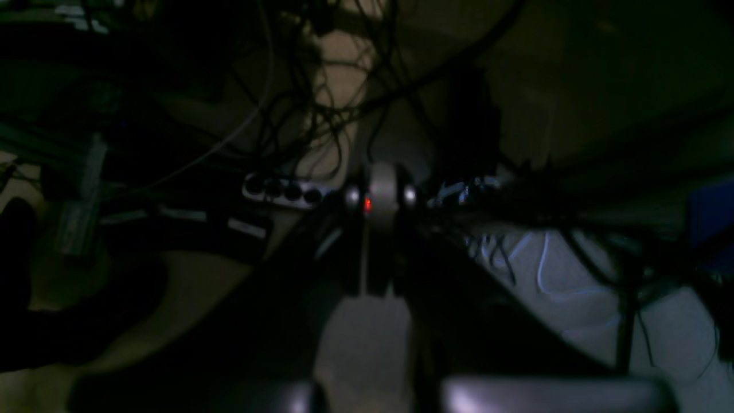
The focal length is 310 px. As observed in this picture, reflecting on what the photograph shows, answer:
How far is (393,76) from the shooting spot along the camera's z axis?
0.455m

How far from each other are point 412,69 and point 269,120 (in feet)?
0.720

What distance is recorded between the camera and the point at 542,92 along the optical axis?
1.492ft

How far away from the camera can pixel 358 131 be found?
0.450m

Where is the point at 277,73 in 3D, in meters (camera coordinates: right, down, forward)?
(-0.137, -0.197, 0.447)

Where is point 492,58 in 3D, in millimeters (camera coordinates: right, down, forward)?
(176, -222, 457)

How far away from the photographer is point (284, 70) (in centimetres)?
44.8

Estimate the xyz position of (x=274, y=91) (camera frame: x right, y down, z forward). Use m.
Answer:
(-0.141, -0.170, 0.447)

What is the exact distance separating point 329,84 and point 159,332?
1.325 ft

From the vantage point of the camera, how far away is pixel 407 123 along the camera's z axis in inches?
17.71

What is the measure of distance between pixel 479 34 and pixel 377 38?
0.151 m

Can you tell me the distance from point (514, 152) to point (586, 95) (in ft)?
0.461

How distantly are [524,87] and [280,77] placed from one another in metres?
0.355

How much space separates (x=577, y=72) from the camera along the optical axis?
0.457 meters

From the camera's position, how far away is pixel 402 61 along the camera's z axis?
0.456 metres

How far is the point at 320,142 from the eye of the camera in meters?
0.448

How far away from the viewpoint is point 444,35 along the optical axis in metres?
0.459

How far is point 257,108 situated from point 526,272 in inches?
17.19
